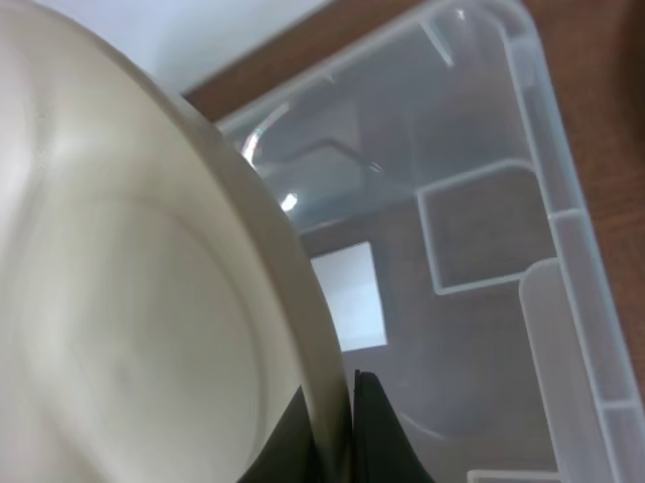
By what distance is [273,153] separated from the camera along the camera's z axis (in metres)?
0.23

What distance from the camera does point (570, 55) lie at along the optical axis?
25.4cm

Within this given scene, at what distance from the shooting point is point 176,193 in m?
0.13

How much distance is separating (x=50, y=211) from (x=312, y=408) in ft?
0.41

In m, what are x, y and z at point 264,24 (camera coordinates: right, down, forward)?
(-0.053, -0.196, 0.393)

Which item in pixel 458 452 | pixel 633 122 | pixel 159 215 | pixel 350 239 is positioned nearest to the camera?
pixel 159 215

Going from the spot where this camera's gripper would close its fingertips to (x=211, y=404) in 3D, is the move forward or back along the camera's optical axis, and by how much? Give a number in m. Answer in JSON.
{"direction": "forward", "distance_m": 0.045}

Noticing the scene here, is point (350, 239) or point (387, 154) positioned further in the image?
point (350, 239)

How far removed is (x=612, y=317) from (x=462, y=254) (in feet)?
0.28

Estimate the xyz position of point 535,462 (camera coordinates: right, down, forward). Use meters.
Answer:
(0.115, 0.119, 0.232)

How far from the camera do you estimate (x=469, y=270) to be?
10.54 inches

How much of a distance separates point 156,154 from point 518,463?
241 millimetres

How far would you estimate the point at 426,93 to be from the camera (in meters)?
0.20

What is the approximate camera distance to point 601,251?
0.23 m

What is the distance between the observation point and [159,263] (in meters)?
0.14

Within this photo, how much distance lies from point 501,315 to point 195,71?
0.37 meters

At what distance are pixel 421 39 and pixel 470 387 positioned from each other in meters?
0.20

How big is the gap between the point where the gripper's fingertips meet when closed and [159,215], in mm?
79

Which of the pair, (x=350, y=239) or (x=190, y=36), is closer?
(x=350, y=239)

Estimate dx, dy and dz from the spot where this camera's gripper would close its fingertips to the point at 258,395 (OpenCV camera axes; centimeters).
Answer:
(-2.0, 1.2, 3.6)

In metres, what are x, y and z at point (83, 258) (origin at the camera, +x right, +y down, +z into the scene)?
(-0.083, 0.006, 0.152)

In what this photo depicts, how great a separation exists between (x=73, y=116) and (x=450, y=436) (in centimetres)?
25.2

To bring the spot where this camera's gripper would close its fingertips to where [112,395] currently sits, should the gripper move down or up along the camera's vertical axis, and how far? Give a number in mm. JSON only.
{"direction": "down", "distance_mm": 20}

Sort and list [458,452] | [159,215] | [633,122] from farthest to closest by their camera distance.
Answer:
[458,452]
[633,122]
[159,215]

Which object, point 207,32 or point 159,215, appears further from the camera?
point 207,32

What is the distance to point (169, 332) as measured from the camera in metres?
0.14

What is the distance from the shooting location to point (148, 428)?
0.15 m
